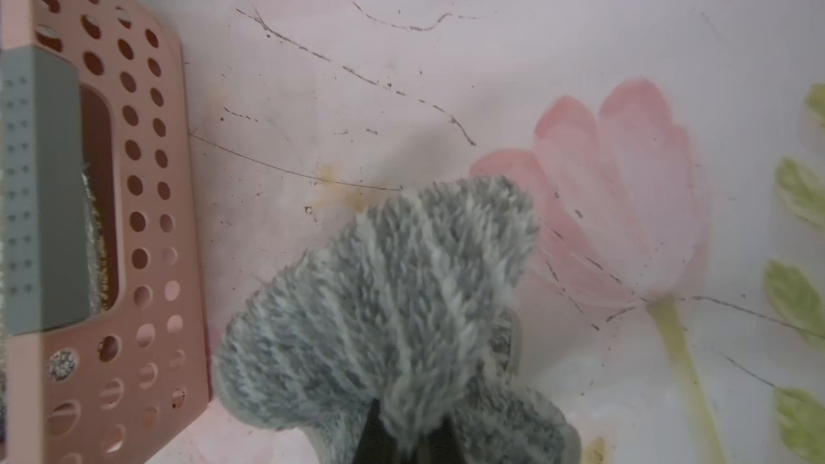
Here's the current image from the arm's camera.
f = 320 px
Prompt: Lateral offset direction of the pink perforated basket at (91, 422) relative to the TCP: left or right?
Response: Left.

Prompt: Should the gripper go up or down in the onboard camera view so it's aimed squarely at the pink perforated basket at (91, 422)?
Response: Down.

